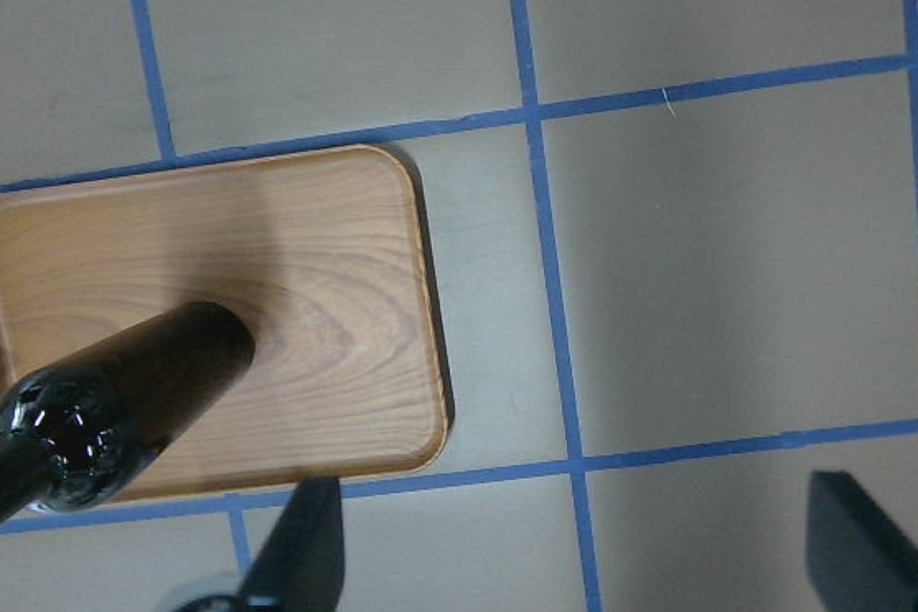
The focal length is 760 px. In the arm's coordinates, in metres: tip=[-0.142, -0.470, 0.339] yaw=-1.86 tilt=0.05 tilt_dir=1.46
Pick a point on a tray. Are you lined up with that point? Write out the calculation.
Tray: pixel (302, 241)
Where the gripper would land: (557, 245)
Error right in the picture ≈ -0.170 m
Error up in the picture ≈ 0.004 m
Picture right, in the arm's axes = (cos(yaw), sin(yaw)) = (cos(-1.86), sin(-1.86)) = (-0.285, -0.958)
Picture up, in the arm's axes = (-sin(yaw), cos(yaw)) = (0.958, -0.285)
Move = error right * picture right + error up * picture up = -0.170 * (-0.285, -0.958) + 0.004 * (0.958, -0.285) = (0.052, 0.162) m
Goal = tip + move = (-0.142, -0.470) + (0.052, 0.162) = (-0.090, -0.308) m
Length of the move = sqrt(0.052^2 + 0.162^2) = 0.170 m
Lined up (within 0.02 m)? 0.170 >= 0.02, so no
